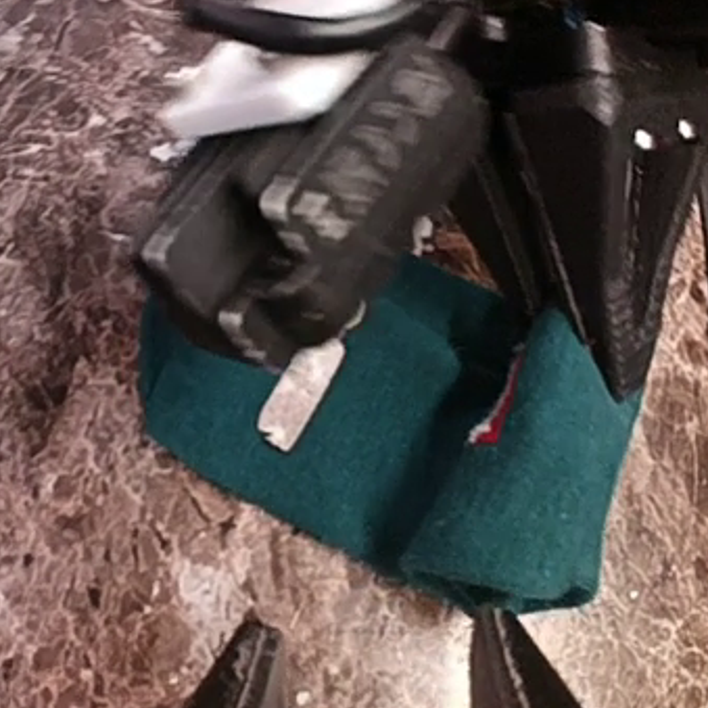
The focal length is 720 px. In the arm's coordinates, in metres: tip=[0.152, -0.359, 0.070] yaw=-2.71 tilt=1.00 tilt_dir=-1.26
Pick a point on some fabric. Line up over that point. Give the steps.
Fabric: at (475, 504)
Spot straight below the gripper: (323, 653)
Gap right in the picture ~ 0.025 m
Gap up in the picture ~ 0.028 m
Picture right, in the arm's axes = (cos(yaw), sin(yaw)) = (cos(-2.71), sin(-2.71)) = (-0.908, -0.418)
Picture up, in the arm's axes = (-sin(yaw), cos(yaw)) = (0.418, -0.908)
Move = gap right * picture right + gap up * picture up = 0.025 * (-0.908, -0.418) + 0.028 * (0.418, -0.908) = (-0.011, -0.036) m
Target = tip + move = (0.152, -0.359) + (-0.011, -0.036) = (0.141, -0.395) m
Length of the move = sqrt((-0.011)**2 + (-0.036)**2) = 0.038 m
Lined up before moving (within 0.02 m)? 0.038 >= 0.02, so no
